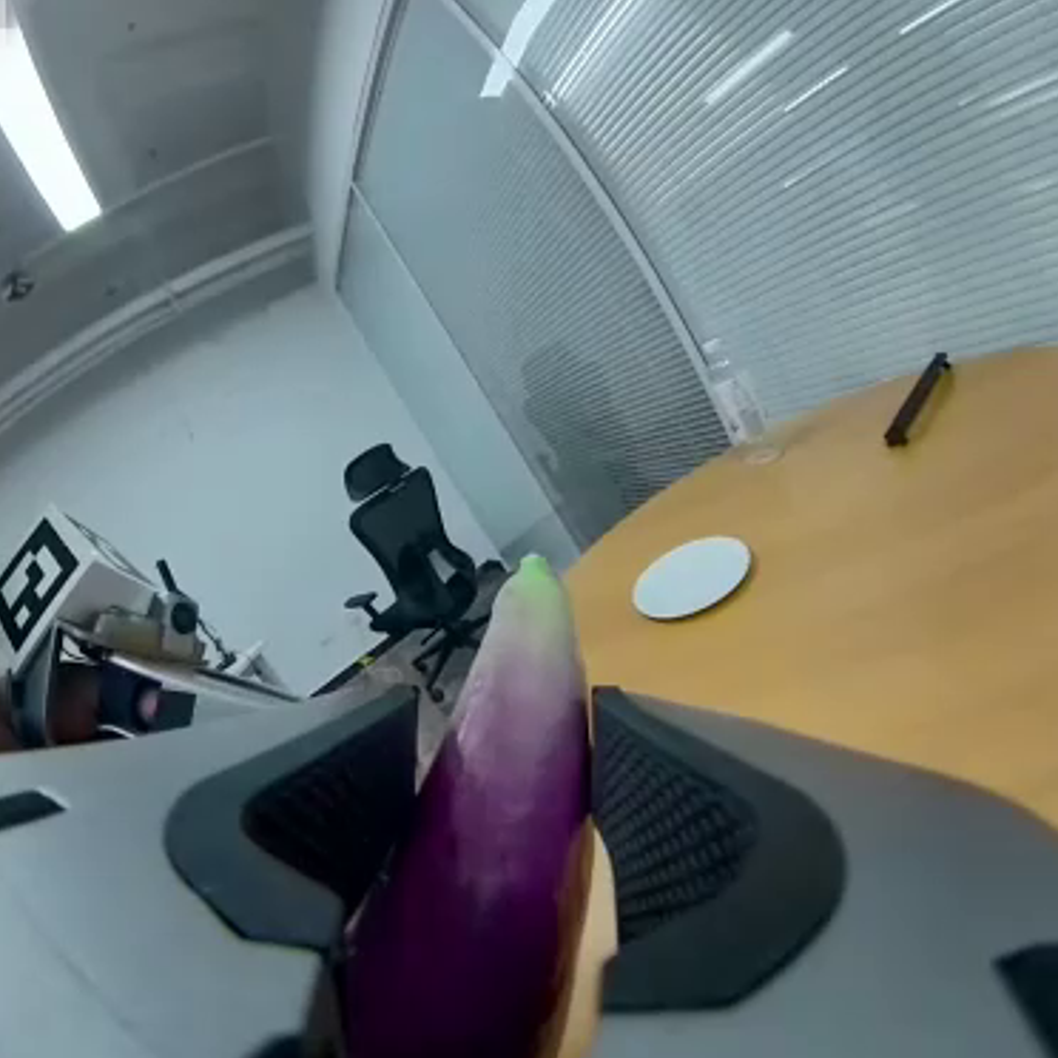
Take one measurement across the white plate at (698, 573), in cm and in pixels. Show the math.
Physical size ≈ 15.3 cm
Edges: (635, 606), (747, 550)
Size in pixels = √((747 - 635)² + (606 - 550)²) = 125 px
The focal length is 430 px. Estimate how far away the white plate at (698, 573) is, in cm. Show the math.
Distance from the camera = focal length × physical size / size in pixels = 430 × 15.3 / 125 = 52.6 cm
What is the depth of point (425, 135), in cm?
125.1
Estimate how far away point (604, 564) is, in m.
0.692
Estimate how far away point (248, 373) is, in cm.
270.6
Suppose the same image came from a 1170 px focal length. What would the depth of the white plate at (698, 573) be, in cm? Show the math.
Distance from the camera = focal length × physical size / size in pixels = 1170 × 15.3 / 125 = 143.2 cm
